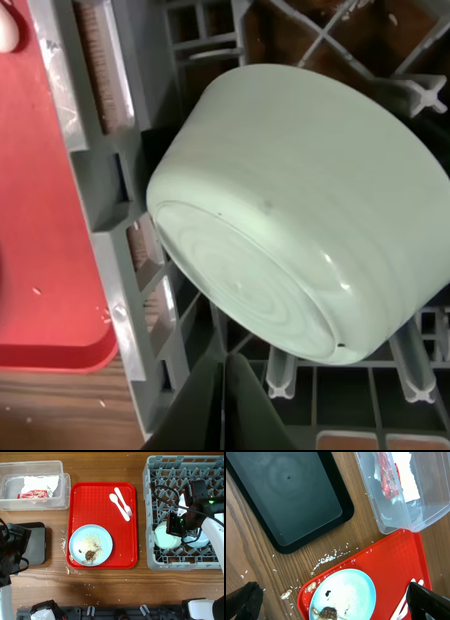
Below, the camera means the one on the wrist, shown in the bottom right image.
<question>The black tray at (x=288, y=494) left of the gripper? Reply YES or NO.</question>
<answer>YES.</answer>
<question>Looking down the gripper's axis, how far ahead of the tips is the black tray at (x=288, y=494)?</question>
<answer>Approx. 252 millimeters.</answer>
